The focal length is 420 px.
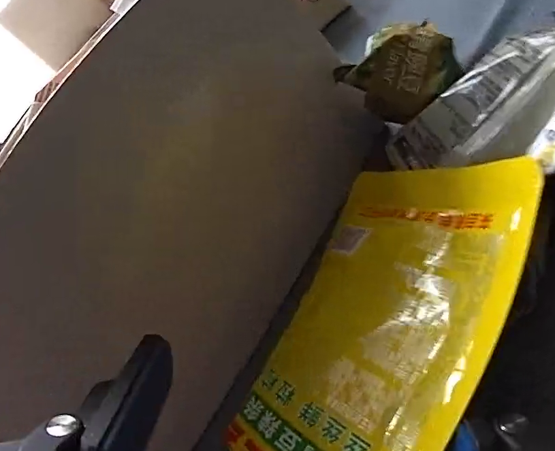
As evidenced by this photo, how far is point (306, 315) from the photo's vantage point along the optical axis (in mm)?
133

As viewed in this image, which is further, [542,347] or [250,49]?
[250,49]

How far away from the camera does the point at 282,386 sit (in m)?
0.12

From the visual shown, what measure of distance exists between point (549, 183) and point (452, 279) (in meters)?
0.04

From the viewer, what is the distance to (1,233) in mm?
104

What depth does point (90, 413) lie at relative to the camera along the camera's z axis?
77mm

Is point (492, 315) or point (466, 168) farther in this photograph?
point (466, 168)

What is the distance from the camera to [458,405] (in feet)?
0.26

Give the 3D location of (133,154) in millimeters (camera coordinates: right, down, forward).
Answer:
(-46, -23, 126)

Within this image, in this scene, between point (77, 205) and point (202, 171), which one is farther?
point (202, 171)

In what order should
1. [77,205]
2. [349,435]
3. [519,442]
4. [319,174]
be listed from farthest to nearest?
[319,174], [77,205], [349,435], [519,442]

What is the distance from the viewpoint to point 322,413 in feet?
0.34

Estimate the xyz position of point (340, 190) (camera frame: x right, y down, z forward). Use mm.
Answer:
(27, -15, 181)

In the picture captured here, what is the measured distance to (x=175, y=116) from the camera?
0.433 ft

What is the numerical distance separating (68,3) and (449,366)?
790 mm

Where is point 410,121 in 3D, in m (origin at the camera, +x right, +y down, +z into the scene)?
(0.051, -0.040, 0.153)

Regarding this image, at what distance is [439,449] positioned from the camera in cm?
7.6

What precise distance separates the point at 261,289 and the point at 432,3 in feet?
0.70

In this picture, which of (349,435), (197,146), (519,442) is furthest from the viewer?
(197,146)

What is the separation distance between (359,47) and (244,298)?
18.9 cm

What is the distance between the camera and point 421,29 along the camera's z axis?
6.40 inches

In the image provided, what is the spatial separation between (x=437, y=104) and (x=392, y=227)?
52 millimetres

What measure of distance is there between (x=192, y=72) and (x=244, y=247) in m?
0.07
